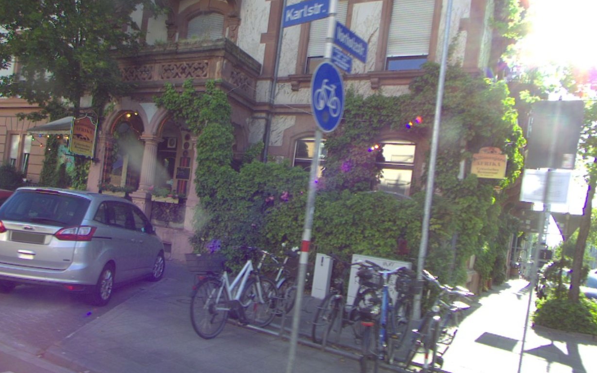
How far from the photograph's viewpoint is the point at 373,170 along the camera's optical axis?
41.0ft

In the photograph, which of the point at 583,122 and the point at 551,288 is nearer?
the point at 583,122

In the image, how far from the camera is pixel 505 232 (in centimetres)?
2382

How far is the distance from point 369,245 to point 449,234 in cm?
156

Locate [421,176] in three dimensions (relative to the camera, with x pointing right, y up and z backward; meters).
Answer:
(2.94, 0.22, -12.03)

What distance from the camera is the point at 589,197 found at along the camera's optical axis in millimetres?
12047

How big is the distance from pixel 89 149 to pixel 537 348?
12220 millimetres

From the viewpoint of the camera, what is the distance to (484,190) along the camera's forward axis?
11.6 metres

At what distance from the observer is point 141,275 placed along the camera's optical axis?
8584 mm

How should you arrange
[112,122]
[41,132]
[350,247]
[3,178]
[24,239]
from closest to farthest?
[24,239] < [350,247] < [112,122] < [41,132] < [3,178]

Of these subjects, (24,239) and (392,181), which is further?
(392,181)

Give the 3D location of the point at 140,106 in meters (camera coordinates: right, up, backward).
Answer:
(-4.59, 2.22, -13.62)

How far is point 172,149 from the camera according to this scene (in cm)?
1561

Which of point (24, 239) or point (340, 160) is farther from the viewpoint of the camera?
point (340, 160)

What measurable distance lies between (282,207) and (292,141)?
3435mm

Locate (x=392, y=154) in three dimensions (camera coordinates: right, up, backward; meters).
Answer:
(2.72, 0.89, -14.56)

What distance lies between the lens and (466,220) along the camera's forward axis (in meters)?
11.4

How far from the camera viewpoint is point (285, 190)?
1075cm

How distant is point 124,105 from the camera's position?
13.8 meters

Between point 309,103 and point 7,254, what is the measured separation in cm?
489

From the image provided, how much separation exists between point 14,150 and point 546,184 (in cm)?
2067

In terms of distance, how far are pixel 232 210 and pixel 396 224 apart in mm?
3884

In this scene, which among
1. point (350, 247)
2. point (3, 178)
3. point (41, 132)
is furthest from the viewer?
point (3, 178)
